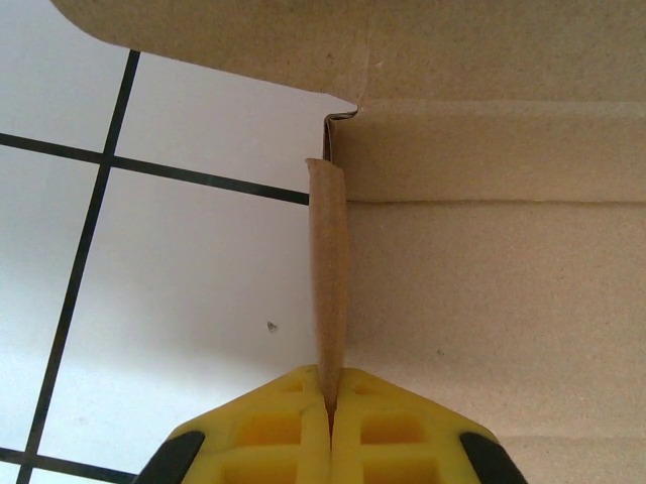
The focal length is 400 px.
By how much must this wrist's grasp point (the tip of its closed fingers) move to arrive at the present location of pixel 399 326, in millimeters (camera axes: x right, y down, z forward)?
(24, -8, 34)

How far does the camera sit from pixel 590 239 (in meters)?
0.13

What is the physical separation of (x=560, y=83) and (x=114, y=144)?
149 millimetres

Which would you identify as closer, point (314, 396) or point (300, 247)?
point (314, 396)

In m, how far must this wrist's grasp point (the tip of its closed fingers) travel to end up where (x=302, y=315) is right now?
0.04

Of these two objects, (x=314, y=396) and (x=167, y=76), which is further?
(x=167, y=76)

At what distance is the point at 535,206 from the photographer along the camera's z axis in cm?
13.1

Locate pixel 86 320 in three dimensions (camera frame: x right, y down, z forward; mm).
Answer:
(-78, 25, 132)

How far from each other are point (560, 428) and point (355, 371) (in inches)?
3.32

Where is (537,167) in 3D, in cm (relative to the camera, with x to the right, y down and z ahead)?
(7.0, -2.5, 12.7)

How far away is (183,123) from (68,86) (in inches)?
1.71

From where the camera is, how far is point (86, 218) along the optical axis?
135 millimetres

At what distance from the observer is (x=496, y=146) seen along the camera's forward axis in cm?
12.6

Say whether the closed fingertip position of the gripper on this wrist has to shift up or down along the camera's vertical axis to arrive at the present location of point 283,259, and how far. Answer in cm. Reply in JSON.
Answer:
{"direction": "up", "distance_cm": 2.9}

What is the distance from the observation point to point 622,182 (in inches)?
5.06

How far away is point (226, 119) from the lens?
0.14 m

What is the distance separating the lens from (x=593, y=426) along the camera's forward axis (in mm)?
127

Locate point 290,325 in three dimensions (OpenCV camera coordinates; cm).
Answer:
(-1.0, 2.7, 13.2)

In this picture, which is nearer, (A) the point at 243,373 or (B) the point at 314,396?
(B) the point at 314,396

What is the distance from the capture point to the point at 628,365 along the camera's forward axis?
12.9 centimetres

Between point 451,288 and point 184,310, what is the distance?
8.8 centimetres

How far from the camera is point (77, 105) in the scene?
139 mm

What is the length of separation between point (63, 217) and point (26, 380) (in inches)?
2.16

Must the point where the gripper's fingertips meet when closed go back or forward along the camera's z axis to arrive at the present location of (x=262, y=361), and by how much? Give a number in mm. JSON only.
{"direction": "forward", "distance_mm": 37}

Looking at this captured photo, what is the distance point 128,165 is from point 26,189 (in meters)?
0.04
